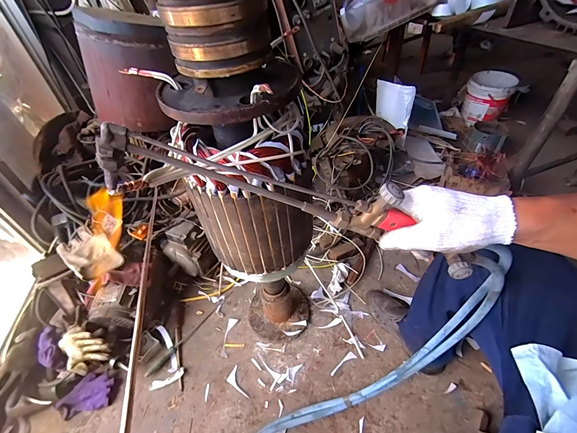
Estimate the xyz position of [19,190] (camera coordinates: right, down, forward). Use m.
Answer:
(-0.869, -0.083, 0.923)

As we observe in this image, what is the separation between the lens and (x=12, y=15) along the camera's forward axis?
1.129 meters

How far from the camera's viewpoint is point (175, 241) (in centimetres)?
95.7

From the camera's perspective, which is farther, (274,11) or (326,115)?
(326,115)

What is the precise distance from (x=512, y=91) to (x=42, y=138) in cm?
209.4

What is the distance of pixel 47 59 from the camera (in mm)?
1251

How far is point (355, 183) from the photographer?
53.22 inches

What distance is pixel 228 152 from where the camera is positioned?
413 millimetres

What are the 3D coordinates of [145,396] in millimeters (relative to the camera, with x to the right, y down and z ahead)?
(-398, 502, 797)

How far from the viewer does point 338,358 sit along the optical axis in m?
0.845

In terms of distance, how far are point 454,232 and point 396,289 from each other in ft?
2.422

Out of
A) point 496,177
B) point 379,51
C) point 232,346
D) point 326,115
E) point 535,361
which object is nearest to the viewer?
point 535,361

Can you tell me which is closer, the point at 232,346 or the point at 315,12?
the point at 232,346

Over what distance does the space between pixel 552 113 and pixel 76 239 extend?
148.1cm

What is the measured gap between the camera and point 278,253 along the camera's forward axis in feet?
1.828

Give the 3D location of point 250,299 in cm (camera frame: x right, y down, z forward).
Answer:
(-13.3, 29.0, 99.8)

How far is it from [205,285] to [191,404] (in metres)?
0.360

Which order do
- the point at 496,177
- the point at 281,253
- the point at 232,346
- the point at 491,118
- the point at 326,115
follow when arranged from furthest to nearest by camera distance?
the point at 491,118
the point at 326,115
the point at 496,177
the point at 232,346
the point at 281,253

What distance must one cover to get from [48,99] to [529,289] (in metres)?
1.910

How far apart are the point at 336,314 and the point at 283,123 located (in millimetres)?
696

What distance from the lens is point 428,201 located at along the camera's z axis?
0.316 m

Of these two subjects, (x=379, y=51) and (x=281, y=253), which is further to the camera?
(x=379, y=51)

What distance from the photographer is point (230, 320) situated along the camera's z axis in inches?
36.81
